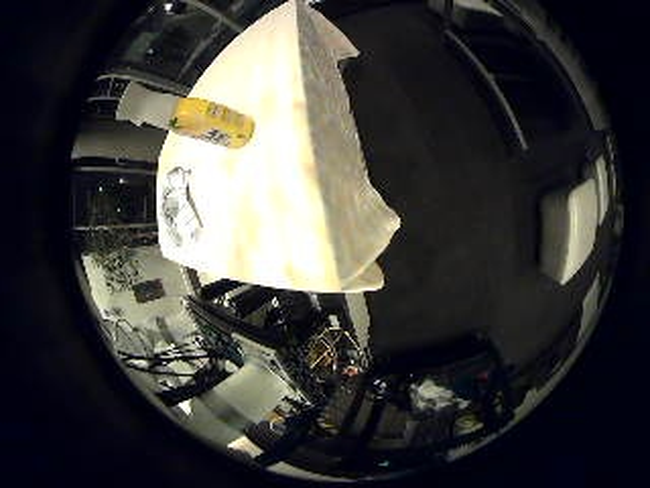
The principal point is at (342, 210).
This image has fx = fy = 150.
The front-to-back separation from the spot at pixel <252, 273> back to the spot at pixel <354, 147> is 27.2 centimetres.
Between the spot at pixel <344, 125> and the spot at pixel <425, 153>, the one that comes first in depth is the spot at pixel <344, 125>.
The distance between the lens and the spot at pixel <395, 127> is 80.2 centimetres.
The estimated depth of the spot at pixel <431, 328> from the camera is 69.8 centimetres.
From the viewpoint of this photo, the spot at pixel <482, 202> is 64.9 centimetres away.
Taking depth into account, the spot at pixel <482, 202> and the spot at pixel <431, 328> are 82.1 centimetres apart.
